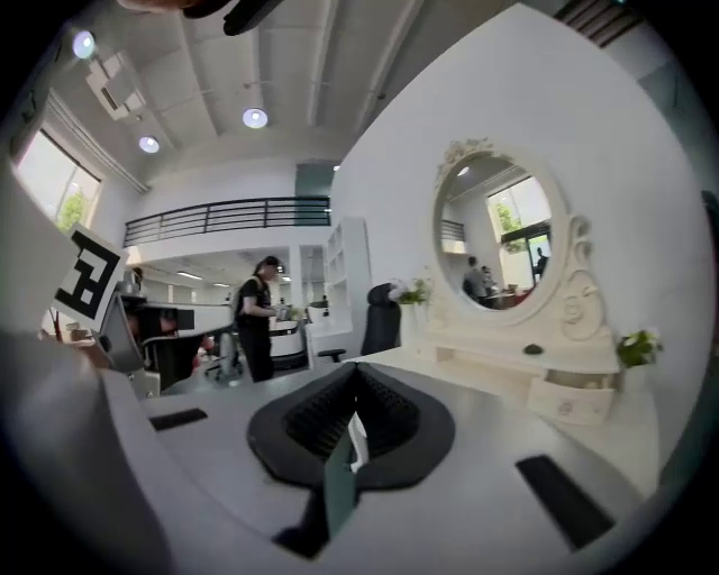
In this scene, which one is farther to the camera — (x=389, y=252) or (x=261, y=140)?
(x=261, y=140)

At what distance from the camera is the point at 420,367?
587 millimetres

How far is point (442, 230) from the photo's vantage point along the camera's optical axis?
28.63 inches

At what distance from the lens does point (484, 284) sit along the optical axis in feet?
1.829

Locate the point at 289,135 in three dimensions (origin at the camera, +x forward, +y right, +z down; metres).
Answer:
(3.550, -1.905, -3.974)

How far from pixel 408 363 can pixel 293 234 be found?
11.806 feet

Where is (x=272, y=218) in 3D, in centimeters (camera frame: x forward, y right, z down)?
(346.3, -197.1, -143.5)

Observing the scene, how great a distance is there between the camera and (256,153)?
3.385 m

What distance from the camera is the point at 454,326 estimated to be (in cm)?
65.0

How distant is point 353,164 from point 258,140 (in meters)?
3.696

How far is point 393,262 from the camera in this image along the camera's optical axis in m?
1.224

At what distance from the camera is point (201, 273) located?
12.820ft

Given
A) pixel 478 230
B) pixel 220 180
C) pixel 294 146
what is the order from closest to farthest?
pixel 478 230, pixel 220 180, pixel 294 146

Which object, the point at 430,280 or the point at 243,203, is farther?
the point at 243,203

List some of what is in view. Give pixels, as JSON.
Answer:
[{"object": "drawer", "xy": [573, 394]}]

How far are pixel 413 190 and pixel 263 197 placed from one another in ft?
12.794

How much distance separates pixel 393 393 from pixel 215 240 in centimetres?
438.2

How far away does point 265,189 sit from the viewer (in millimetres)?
3486
